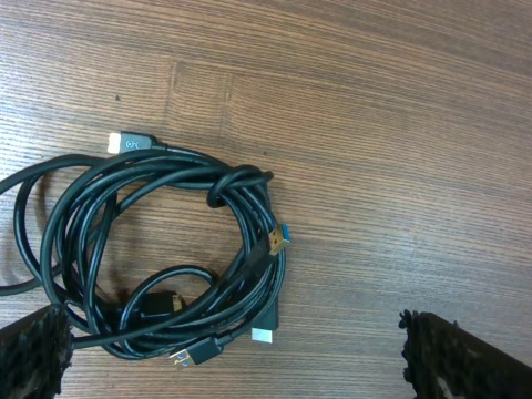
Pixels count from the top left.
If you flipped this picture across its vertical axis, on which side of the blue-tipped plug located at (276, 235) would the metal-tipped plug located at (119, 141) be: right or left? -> right
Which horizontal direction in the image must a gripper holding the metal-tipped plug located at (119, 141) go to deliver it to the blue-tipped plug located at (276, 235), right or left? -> right
